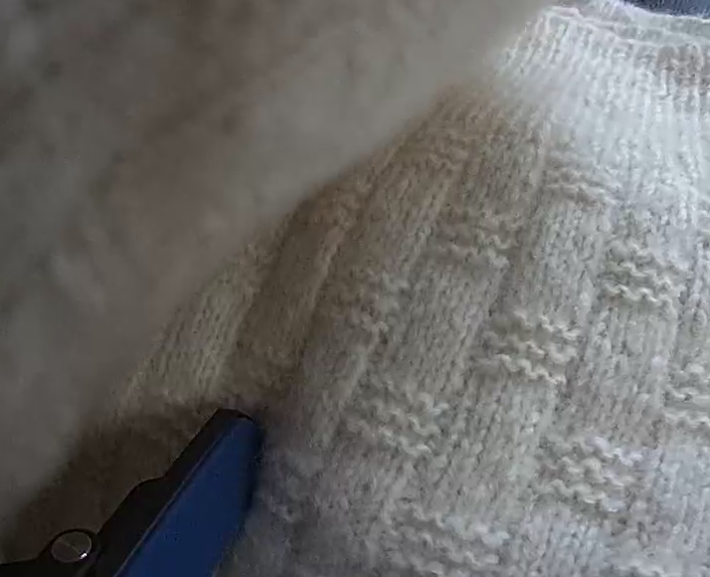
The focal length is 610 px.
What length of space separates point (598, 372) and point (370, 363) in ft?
0.135

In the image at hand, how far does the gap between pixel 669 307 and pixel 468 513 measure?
53 mm

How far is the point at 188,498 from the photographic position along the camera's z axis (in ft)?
0.298

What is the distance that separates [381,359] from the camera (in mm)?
112

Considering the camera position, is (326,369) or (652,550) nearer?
(652,550)

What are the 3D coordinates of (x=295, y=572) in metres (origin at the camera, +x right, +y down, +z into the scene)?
(-0.014, 0.054, 0.109)

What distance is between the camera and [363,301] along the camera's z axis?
11.7 cm

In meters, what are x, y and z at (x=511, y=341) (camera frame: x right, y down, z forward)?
(0.028, 0.010, 0.107)

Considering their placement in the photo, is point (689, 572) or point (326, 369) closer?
point (689, 572)

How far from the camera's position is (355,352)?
0.114 metres

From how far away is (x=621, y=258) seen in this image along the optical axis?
109mm

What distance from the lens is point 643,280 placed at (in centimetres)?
10.7

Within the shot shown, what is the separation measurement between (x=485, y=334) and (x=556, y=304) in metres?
0.014

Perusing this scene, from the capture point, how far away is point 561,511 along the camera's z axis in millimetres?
95

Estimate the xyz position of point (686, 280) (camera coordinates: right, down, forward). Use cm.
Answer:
(6.3, -0.1, 10.6)

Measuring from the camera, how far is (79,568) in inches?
2.80

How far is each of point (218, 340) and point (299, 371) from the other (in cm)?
2.1

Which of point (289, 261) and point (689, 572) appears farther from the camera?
point (289, 261)

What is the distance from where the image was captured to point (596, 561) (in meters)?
0.091

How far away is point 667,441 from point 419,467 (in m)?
0.044

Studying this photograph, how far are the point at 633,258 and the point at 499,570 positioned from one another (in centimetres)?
6.4
